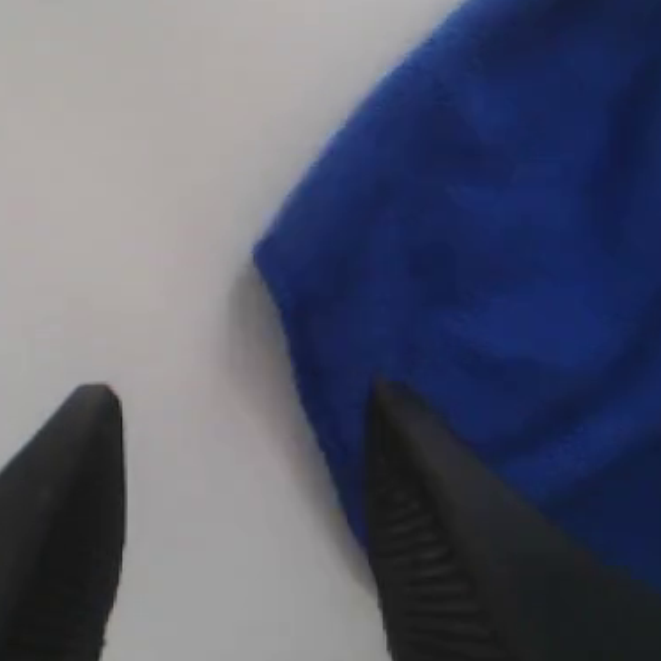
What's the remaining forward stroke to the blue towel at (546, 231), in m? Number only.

0.089

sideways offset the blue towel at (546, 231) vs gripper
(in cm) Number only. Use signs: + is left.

-7.2

